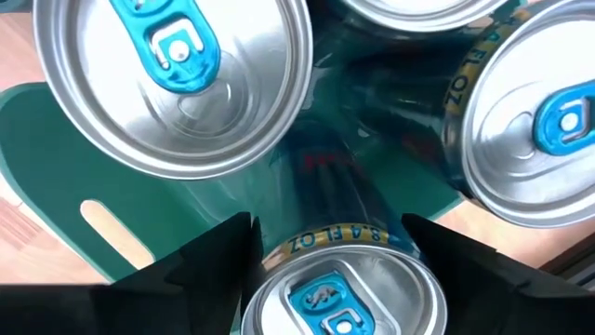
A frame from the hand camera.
the soda can seen at (350, 260) separation from fingertips: 38 millimeters
